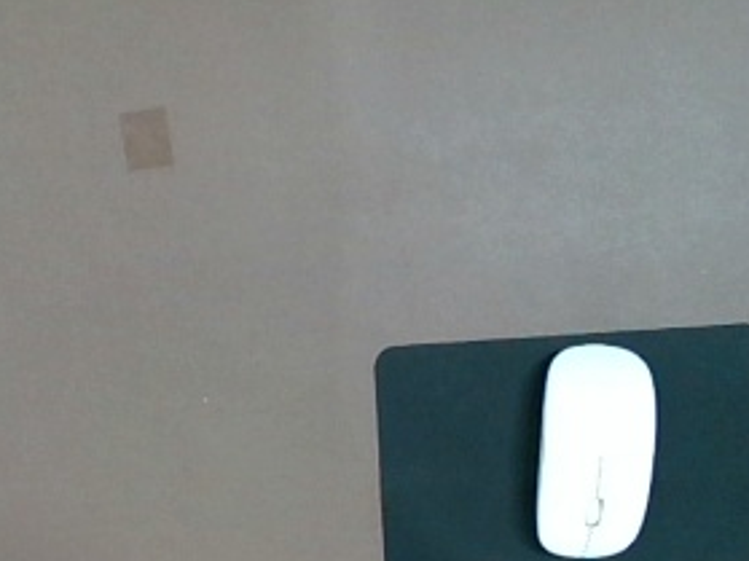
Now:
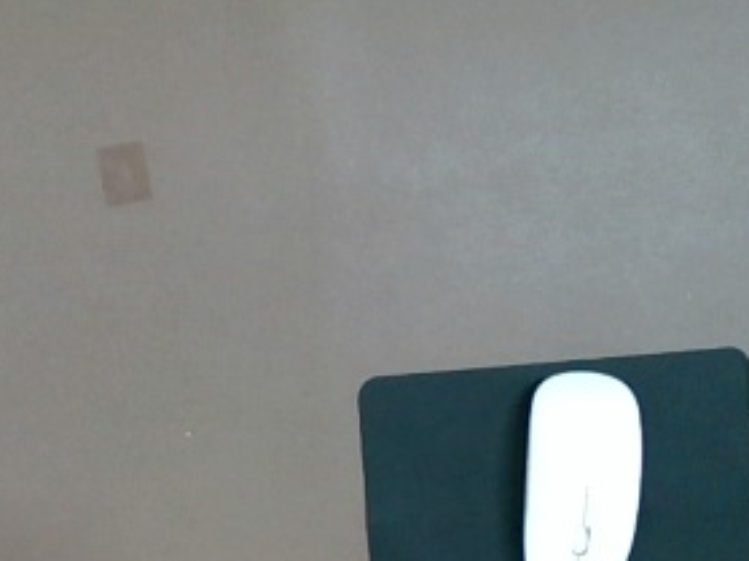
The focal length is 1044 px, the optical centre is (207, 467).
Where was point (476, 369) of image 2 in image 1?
[492, 340]
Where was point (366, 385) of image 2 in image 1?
[383, 354]
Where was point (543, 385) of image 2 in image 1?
[559, 357]
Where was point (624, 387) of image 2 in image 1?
[639, 361]
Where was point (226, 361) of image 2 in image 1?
[244, 327]
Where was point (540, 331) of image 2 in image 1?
[557, 303]
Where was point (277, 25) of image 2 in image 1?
out of view
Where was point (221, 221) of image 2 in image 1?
[242, 188]
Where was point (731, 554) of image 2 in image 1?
[742, 529]
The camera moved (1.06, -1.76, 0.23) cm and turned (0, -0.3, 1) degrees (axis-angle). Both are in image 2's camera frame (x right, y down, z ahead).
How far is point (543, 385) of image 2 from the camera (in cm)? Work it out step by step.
Same point in image 1: (559, 357)
Lens distortion: small
Corrected for the turn = (559, 357) rotated by (0, 0.3, -1) degrees = (563, 351)
Parallax in y = 351 - 385 = -34 px
Pixels from centre = 351 - 467 = -116 px
Depth = (focal length * move down - pixels from centre * move ahead) / parallax = (1044 * (-1.76) - (-116) * 0.23) / (-34) = (-1837.44 - (-26.68)) / (-34) = -1810.76 / (-34) = 53.3 cm
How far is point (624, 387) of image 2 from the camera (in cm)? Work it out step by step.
Same point in image 1: (639, 361)
Lens distortion: small
Corrected for the turn = (639, 361) rotated by (0, 0.3, -1) degrees = (643, 353)
Parallax in y = 353 - 387 = -34 px
Pixels from centre = 353 - 467 = -114 px
Depth = (focal length * move down - pixels from centre * move ahead) / parallax = (1044 * (-1.76) - (-114) * 0.23) / (-34) = (-1837.44 - (-26.22)) / (-34) = -1811.22 / (-34) = 53.3 cm
